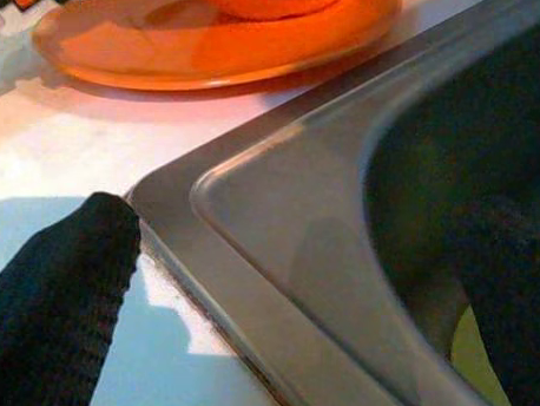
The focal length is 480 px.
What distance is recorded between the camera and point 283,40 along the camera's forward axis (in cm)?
26.8

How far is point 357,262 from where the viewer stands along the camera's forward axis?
5.86 inches

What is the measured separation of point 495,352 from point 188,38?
0.256 m

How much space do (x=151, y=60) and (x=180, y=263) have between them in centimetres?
15.8

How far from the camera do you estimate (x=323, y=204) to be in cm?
17.0

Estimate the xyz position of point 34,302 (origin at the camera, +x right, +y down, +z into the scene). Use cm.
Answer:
(-3.2, 1.4, 6.5)

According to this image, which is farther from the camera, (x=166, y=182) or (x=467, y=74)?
(x=467, y=74)

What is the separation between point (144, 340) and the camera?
0.460ft

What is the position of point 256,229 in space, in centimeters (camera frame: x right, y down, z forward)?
(-0.4, 0.9, 16.4)

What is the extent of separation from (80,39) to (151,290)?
0.204 meters

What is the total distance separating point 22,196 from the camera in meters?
0.203

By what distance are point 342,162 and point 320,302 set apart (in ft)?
0.224

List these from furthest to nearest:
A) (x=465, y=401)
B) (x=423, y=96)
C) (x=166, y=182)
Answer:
(x=423, y=96) > (x=166, y=182) > (x=465, y=401)

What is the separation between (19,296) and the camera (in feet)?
0.216

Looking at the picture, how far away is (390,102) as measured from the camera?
218 mm

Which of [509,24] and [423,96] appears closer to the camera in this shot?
[423,96]

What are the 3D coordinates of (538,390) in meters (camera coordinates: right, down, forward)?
(0.041, 0.029, 0.074)

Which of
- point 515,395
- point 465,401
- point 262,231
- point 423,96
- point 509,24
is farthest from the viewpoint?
point 509,24

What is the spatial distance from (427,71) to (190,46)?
0.449 feet

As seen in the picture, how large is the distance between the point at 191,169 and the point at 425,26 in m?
0.170

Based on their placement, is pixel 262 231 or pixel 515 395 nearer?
pixel 515 395

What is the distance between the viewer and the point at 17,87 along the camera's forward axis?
0.952 ft

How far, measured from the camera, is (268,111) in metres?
0.217
